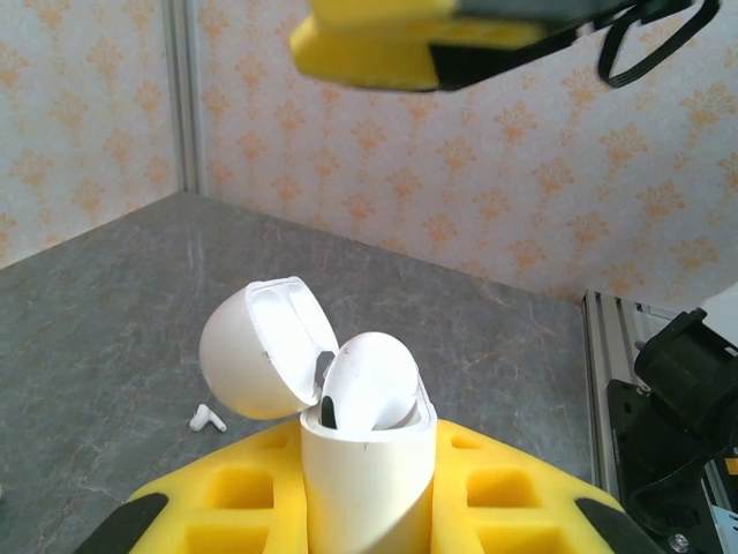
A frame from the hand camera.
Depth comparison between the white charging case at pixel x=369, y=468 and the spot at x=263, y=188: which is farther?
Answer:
the spot at x=263, y=188
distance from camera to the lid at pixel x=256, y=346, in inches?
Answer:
2.4 inches
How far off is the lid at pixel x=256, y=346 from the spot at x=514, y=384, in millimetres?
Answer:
484 millimetres
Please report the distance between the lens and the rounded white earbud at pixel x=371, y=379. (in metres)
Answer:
0.069 metres
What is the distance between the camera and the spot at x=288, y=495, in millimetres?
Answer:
63 millimetres
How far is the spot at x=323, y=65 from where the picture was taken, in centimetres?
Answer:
18.0 centimetres
